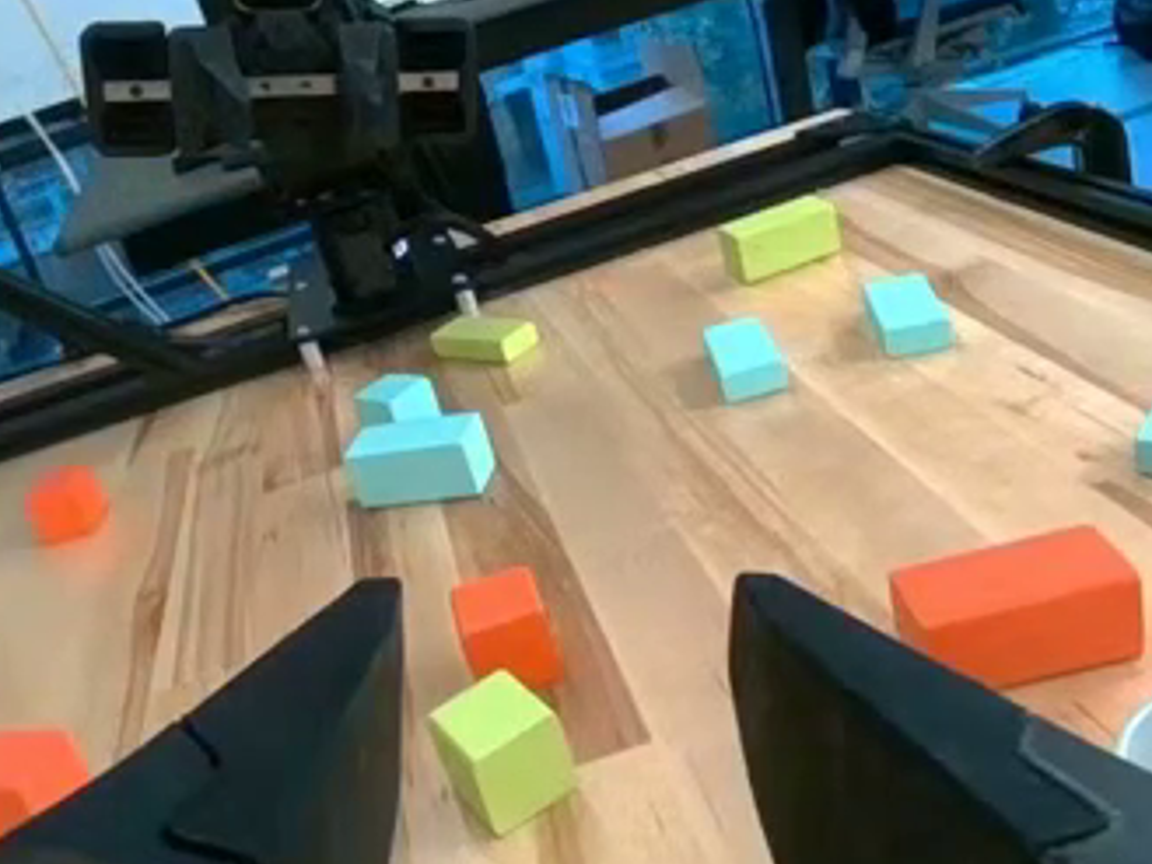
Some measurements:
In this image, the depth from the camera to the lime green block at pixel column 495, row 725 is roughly 33.2 cm.
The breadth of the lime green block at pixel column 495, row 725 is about 3.5 cm.
